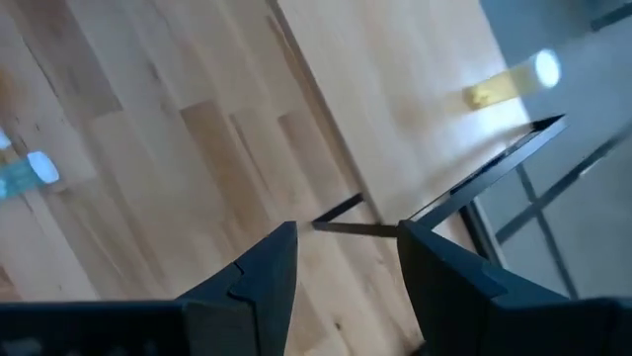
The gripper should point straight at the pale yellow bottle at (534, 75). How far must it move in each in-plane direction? Right: 5.5 inches, up: 1.8 inches.
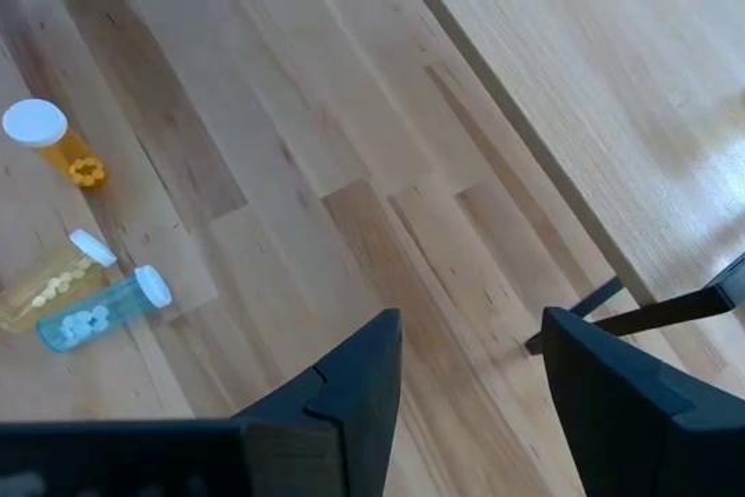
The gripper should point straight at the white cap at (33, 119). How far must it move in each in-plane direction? Left: 8.9 inches, up: 1.5 inches.
